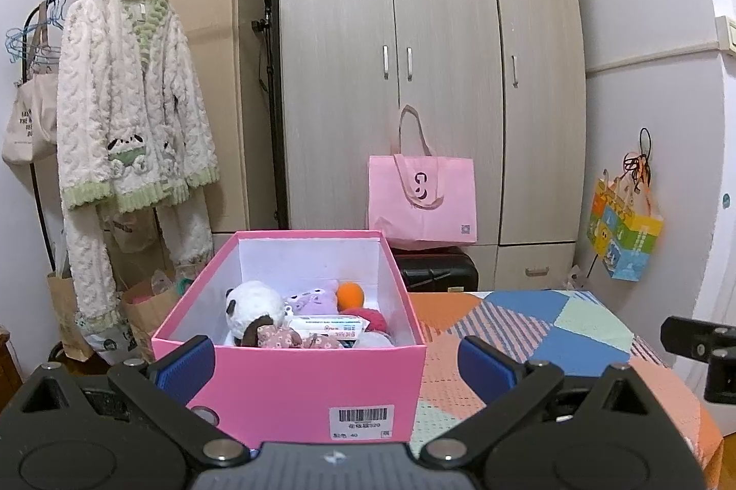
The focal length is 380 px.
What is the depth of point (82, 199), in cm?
72.0
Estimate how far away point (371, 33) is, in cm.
100.4
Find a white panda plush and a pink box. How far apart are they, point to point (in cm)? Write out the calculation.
White panda plush: at (252, 304), depth ≈ 40.6 cm
Pink box: at (309, 397), depth ≈ 26.4 cm
Difference in the image plane ≈ 8.5 cm
Depth difference = 40.6 - 26.4 = 14.2 cm
Distance = sqrt(difference in the image plane^2 + depth difference^2) = sqrt(8.5^2 + 14.2^2) = 16.5 cm
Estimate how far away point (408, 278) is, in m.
1.009
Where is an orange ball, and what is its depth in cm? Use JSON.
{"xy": [349, 293], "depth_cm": 50.8}
